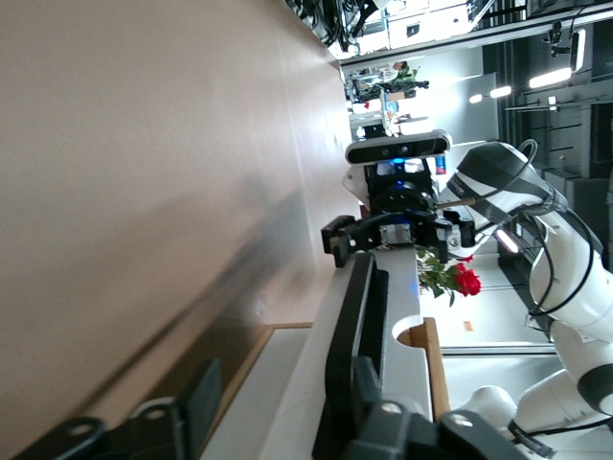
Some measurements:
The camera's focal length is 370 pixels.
Of the spot at pixel (x=365, y=336) and the spot at pixel (x=6, y=237), the camera is farther from the spot at pixel (x=365, y=336).
Of the spot at pixel (x=94, y=359) and the spot at pixel (x=313, y=136), the camera is farther from the spot at pixel (x=313, y=136).
The distance from the camera to the spot at pixel (x=84, y=356) is 22 centimetres.
From the viewpoint of this photo, the spot at pixel (x=89, y=37) is 24 centimetres away.
The spot at pixel (x=371, y=310) is at a depth of 25 centimetres.
The 3D distance between the spot at pixel (x=313, y=136) and the spot at pixel (x=94, y=359) comes to 71 centimetres.
